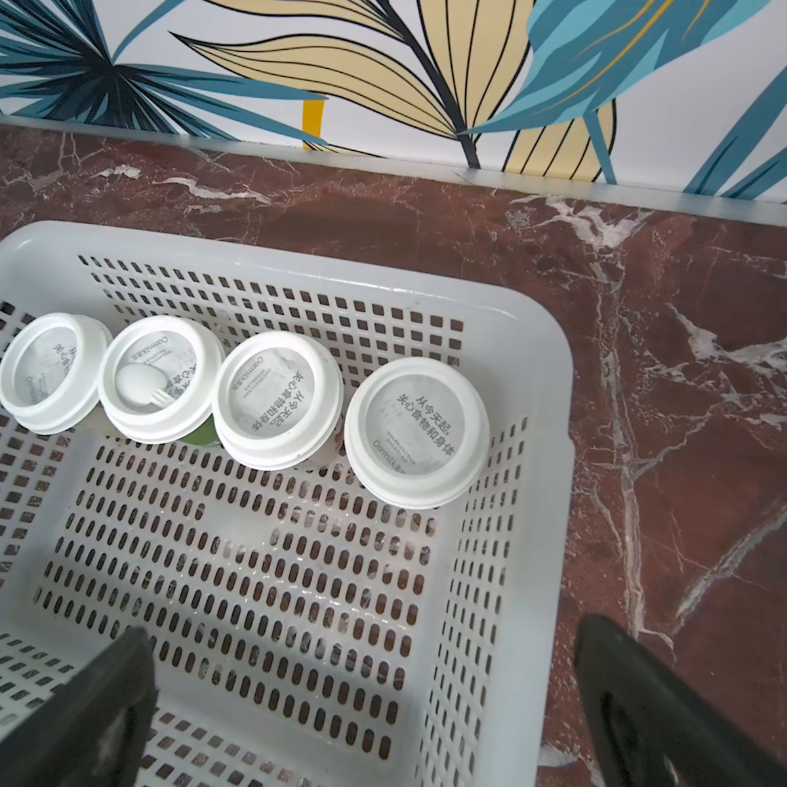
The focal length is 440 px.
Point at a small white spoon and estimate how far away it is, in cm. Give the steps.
Pixel: (136, 384)
Edges: (115, 383), (165, 387)
Size in the image = √((165 − 115)² + (387 − 383)²) = 50 px
Physical size ≈ 2.8 cm
Depth = focal length × physical size / size in the image = 440 × 2.8 / 50 = 24.6 cm
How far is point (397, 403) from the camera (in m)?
0.23
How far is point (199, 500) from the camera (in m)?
0.30
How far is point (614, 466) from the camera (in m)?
0.27
